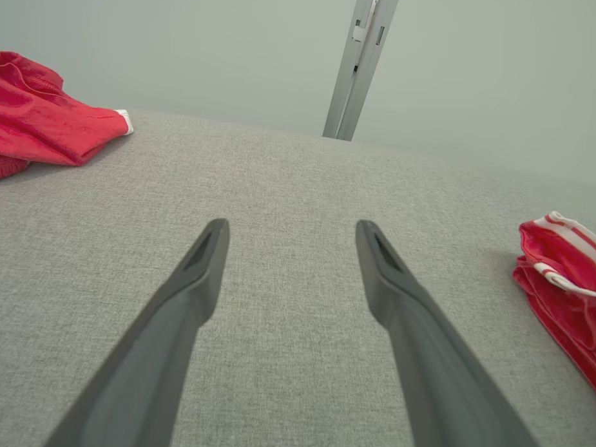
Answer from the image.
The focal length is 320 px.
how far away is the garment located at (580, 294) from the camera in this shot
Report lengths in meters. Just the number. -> 0.211
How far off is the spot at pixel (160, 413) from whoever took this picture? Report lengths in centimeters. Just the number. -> 6.1
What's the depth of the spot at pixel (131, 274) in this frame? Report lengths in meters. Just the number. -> 0.203
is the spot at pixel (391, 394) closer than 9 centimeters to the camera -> no
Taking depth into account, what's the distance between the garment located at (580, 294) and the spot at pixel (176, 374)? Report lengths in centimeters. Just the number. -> 25.8
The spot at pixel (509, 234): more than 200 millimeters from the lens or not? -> yes
